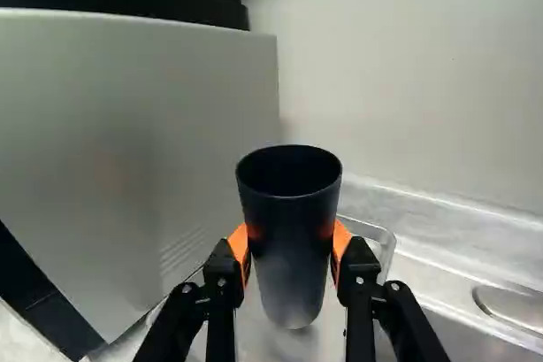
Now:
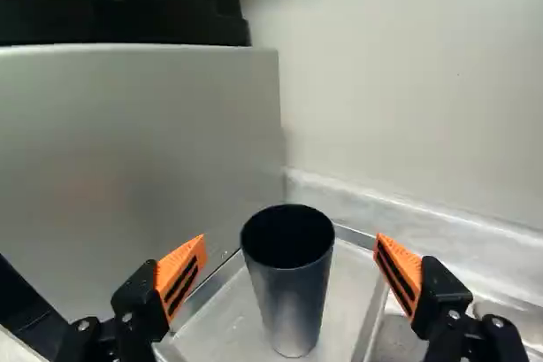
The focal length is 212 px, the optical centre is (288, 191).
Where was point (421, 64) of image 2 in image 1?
[418, 50]
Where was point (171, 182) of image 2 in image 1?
[169, 161]
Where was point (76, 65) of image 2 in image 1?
[78, 33]
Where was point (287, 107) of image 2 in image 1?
[286, 97]
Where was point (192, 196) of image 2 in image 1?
[191, 176]
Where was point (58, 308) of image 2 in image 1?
[54, 281]
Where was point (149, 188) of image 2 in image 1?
[148, 165]
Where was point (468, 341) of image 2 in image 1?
on the gripper
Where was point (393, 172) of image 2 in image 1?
[391, 160]
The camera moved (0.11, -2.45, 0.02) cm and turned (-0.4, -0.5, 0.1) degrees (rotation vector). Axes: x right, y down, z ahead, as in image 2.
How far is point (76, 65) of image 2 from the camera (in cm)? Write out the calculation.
Match in image 1: (78, 33)
Lens distortion: too large to triangulate
Depth ≈ 14.2 cm
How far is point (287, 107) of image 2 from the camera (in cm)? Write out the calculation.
Match in image 1: (286, 97)
Lens distortion: small
Corrected for the turn = (286, 97) rotated by (0.4, 0.5, -0.1) degrees = (288, 95)
Disparity in y = 95 - 107 = -12 px
Pixels from centre = 95 - 191 = -96 px
Depth = (focal length × move down - pixels from centre × move ahead) / disparity = (212 × (-2.45) - (-96) × 0.02) / (-12) = (-519.4 - (-1.92)) / (-12) = -517.48 / (-12) = 43.1 cm
